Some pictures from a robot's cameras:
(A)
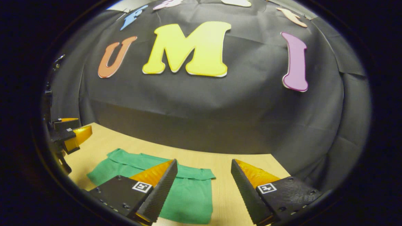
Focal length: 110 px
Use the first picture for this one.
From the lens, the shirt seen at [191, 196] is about 20.9 cm away.
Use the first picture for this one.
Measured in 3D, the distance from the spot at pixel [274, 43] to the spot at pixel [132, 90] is 63.9 cm.
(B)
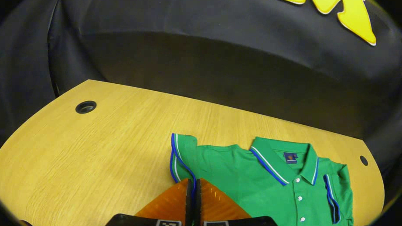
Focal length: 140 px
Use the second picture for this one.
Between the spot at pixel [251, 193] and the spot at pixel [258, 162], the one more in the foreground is the spot at pixel [251, 193].
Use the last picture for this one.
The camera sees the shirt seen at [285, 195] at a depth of 16.3 cm.
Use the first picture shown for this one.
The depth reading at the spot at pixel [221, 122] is 38.9 cm.
